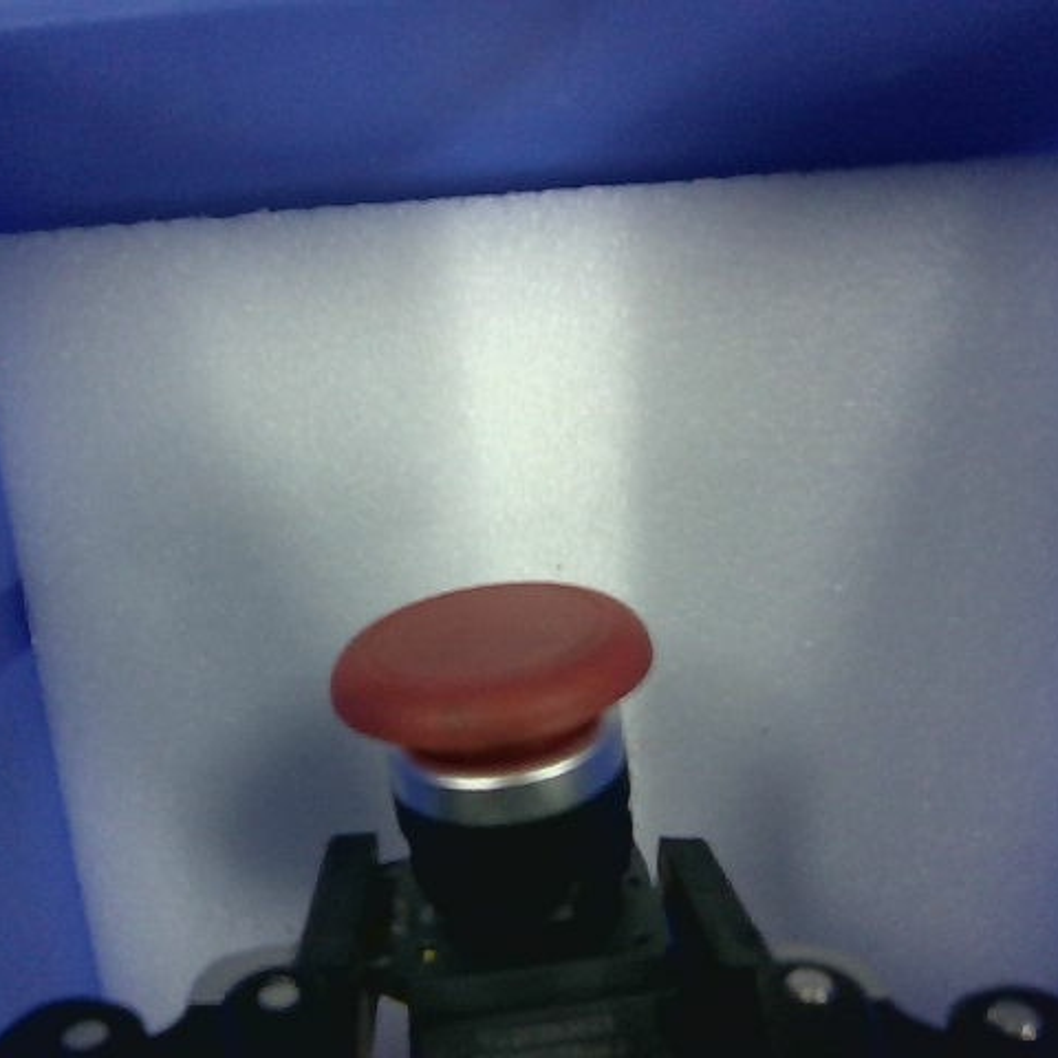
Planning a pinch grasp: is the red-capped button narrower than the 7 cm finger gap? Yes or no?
yes
